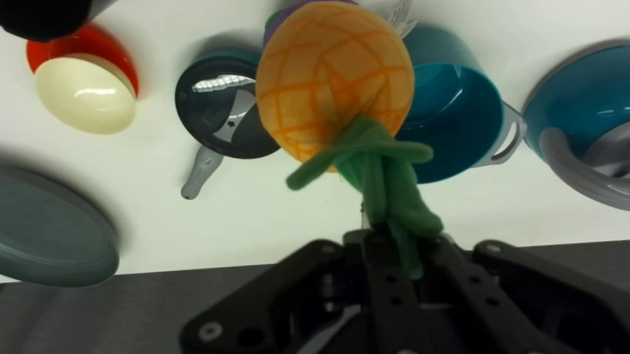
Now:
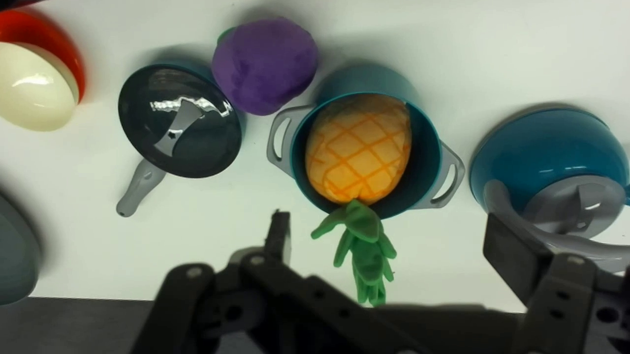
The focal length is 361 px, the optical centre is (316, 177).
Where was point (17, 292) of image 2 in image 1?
[104, 272]
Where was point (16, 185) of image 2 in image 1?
[86, 182]
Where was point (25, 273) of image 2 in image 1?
[107, 255]
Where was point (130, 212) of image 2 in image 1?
[194, 194]
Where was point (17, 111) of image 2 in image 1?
[84, 119]
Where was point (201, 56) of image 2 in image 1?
[250, 42]
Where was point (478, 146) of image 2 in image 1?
[531, 93]
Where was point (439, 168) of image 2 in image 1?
[501, 127]
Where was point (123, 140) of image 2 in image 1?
[182, 132]
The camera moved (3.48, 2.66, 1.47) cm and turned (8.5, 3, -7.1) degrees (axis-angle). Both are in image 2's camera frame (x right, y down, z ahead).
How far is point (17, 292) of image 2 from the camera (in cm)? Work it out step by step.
Match in image 1: (104, 272)
Lens distortion: small
With the camera's turn undone = (104, 272) rotated by (-8.5, -3, 7.1) degrees = (52, 305)
Shift in x = 52 − 17 = 35 px
Pixels from centre = 52 − 316 = -264 px
Depth = (focal length × move right − pixels from centre × move ahead) ÷ shift = (361 × 3.48 − (-264) × 1.47) ÷ 35 = (1256.28 − (-388.08)) ÷ 35 = 1644.36 ÷ 35 = 47.0 cm
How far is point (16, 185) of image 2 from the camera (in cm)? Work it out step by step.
Match in image 1: (86, 182)
Lens distortion: small
With the camera's turn undone = (86, 182) rotated by (-8.5, -3, 7.1) degrees = (54, 206)
Shift in x = 54 − 16 = 38 px
Pixels from centre = 54 − 316 = -262 px
Depth = (focal length × move right − pixels from centre × move ahead) ÷ shift = (361 × 3.48 − (-262) × 1.47) ÷ 38 = (1256.28 − (-385.14)) ÷ 38 = 1641.42 ÷ 38 = 43.2 cm
